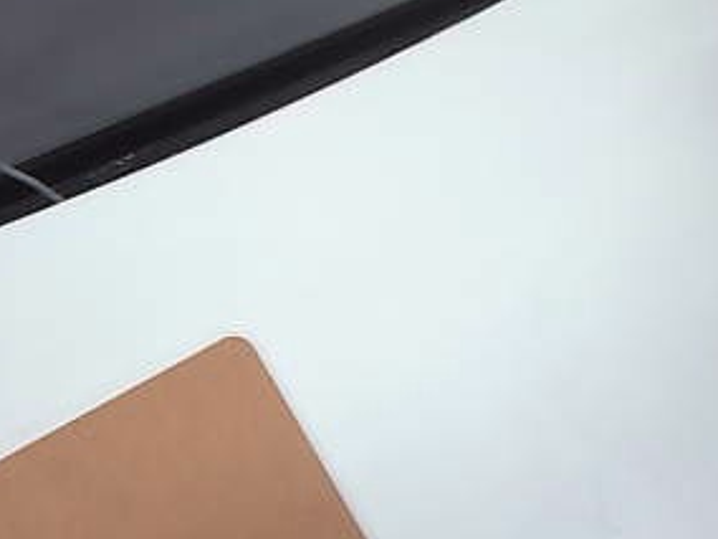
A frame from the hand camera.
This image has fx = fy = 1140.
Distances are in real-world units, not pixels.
The straight-line distance between the point at x=643, y=244 and the point at x=314, y=325 is 5 in.
The distance between the lens and the point at x=643, y=244 is 16 in.
The depth gap between the point at x=251, y=426 and the farther point at x=324, y=36 is 31 in.
The camera is separated from the point at x=357, y=110 by 16 in.
Relative to the camera, the point at x=610, y=251 sits at a depth of 16 in.
